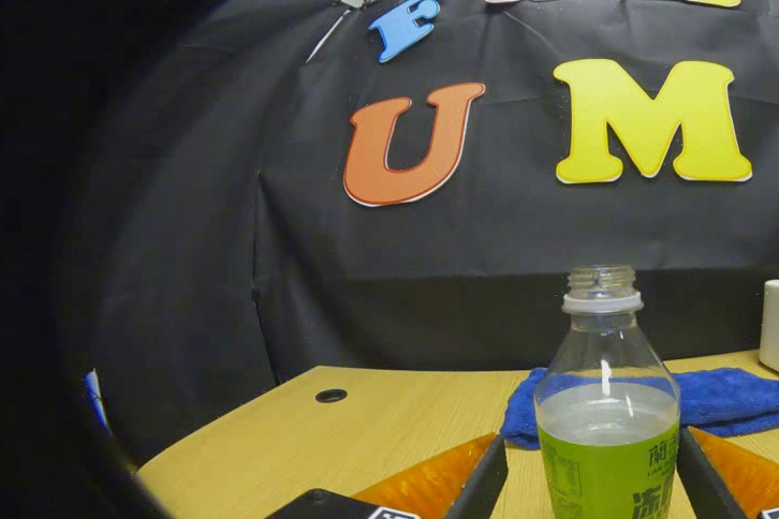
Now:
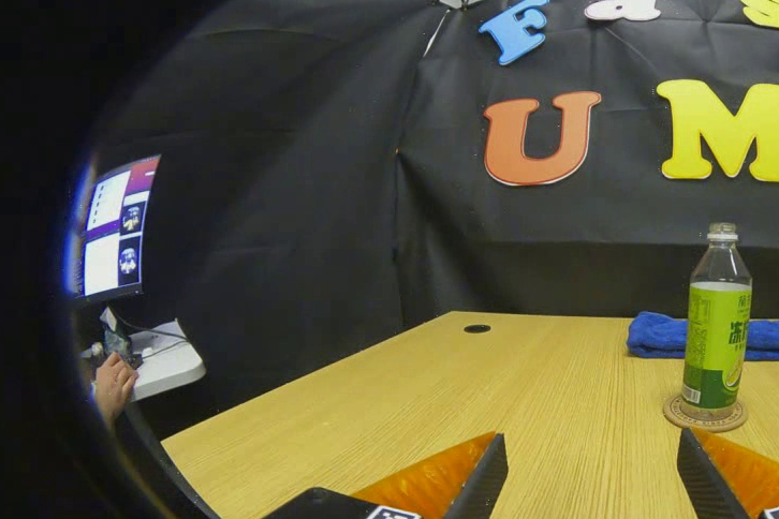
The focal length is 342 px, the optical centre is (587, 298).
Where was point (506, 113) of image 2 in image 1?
[374, 116]
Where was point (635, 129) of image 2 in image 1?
[524, 123]
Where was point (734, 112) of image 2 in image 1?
[653, 94]
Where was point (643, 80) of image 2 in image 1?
[538, 64]
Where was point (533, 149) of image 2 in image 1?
[399, 158]
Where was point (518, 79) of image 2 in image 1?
[395, 77]
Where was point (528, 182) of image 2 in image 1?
[390, 201]
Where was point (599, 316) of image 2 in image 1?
[485, 370]
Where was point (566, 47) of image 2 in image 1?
[455, 36]
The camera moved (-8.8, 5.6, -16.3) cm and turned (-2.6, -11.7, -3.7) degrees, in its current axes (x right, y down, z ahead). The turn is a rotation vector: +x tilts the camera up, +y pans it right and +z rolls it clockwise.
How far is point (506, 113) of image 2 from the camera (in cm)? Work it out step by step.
Match in image 1: (374, 116)
Lens distortion: too large to triangulate
Depth by eye ≈ 69.9 cm
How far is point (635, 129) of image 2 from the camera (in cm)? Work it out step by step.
Match in image 1: (524, 123)
Lens distortion: too large to triangulate
Depth by eye ≈ 65.3 cm
